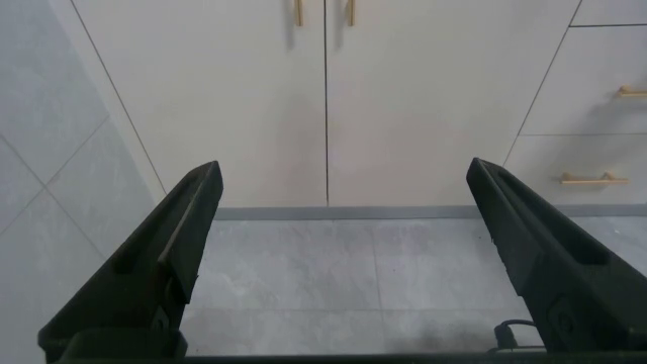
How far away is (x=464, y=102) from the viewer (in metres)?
0.674

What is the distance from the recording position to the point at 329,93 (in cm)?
66.0

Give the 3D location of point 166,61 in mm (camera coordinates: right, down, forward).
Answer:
(-291, -230, 606)

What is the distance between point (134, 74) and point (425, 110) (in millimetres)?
577

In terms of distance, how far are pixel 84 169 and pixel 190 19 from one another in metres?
0.339

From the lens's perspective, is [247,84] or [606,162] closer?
[247,84]

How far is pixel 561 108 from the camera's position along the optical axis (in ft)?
2.259

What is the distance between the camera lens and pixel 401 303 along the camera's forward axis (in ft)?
2.692

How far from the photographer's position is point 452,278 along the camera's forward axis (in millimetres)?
863

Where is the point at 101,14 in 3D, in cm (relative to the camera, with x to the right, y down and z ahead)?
(-37.4, -28.8, 54.8)

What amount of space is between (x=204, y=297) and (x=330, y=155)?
18.97 inches

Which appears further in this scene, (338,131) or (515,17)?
(338,131)

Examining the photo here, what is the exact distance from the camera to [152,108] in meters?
0.673

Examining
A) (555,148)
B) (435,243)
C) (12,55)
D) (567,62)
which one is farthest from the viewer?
(435,243)

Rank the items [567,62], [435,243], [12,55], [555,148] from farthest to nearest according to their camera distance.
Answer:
[435,243] > [555,148] > [567,62] > [12,55]

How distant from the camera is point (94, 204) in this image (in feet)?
2.079

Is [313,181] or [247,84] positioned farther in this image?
[313,181]

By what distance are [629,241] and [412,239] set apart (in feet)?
2.041

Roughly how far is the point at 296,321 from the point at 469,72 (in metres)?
0.666

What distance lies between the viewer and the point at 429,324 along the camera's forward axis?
0.784 m

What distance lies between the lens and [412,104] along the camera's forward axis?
26.67 inches

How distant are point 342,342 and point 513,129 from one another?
612mm

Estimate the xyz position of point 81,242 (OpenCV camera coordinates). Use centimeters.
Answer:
(-44.4, 10.4, 59.6)
